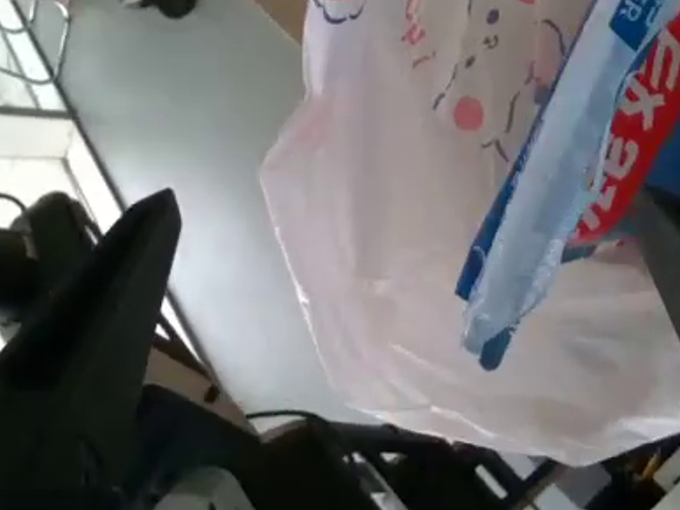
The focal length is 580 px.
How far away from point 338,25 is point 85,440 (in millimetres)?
136

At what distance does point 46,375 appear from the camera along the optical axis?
8.0cm

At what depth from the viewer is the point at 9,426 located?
73 mm

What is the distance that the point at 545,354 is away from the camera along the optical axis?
0.754 feet

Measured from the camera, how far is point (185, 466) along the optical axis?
1.353 ft

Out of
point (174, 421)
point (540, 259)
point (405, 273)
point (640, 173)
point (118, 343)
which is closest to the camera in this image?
point (118, 343)

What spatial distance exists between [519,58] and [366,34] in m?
0.087

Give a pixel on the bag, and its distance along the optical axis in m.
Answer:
[447, 189], 0.236 m

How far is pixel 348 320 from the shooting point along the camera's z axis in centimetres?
22.0

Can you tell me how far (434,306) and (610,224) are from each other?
73mm

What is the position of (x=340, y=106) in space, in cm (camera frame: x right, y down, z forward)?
(0.0, -4.9, 18.9)

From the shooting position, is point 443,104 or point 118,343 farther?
point 443,104

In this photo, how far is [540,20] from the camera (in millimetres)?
232

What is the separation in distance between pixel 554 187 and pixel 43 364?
0.111 m

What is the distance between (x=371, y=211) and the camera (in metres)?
0.213

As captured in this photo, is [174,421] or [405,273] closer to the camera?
[405,273]

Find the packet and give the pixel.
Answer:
(640, 118)

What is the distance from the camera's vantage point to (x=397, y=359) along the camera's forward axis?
22.3 centimetres

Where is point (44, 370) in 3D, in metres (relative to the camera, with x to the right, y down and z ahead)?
(-0.041, 0.016, 0.081)
